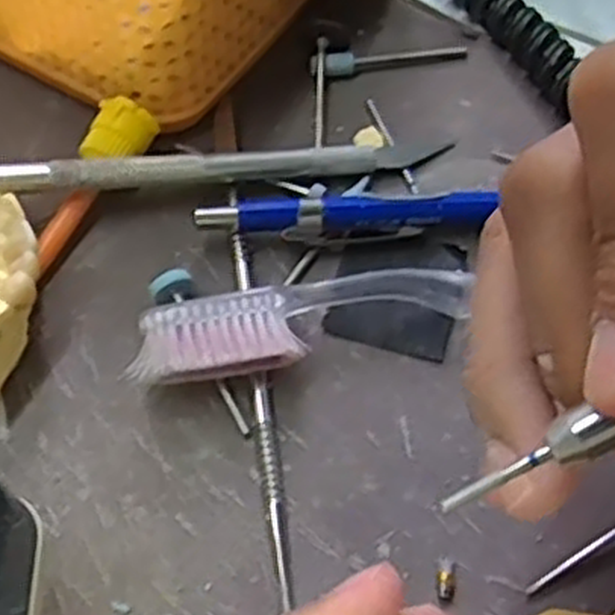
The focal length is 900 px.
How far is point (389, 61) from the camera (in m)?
0.272
